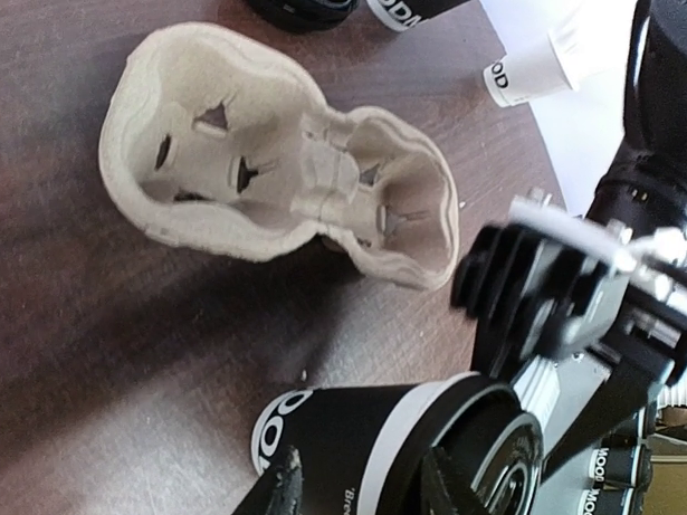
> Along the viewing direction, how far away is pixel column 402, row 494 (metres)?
The camera is 0.093 m from pixel column 402, row 494.
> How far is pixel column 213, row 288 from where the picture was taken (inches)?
Close to 7.0 in.
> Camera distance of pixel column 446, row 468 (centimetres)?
Looks like 7.6 cm.
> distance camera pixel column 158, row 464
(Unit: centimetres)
Around 14.3 cm.
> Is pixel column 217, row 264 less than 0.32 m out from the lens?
yes
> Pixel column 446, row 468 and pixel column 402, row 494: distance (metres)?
My estimate is 0.027 m.
